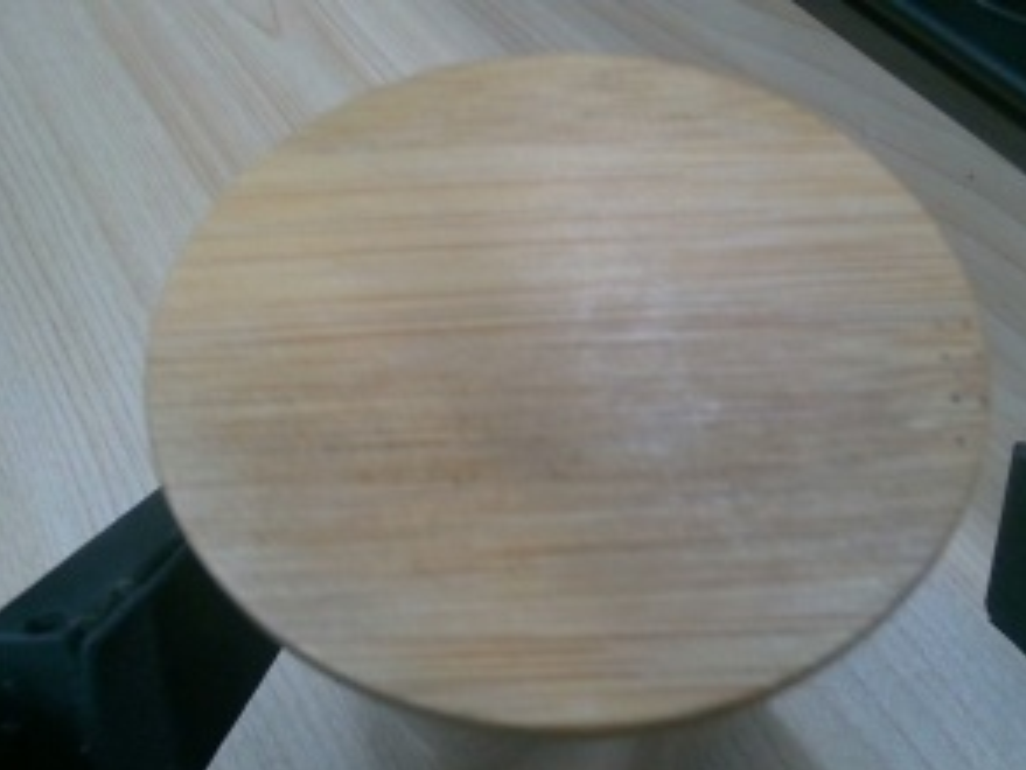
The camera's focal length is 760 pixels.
Give your best guess for how wide the round wooden lid at (569, 379) is. In cm, please.
6.4 centimetres
At what distance from the camera does the round wooden lid at (569, 379) appear in cm?
5.9 centimetres
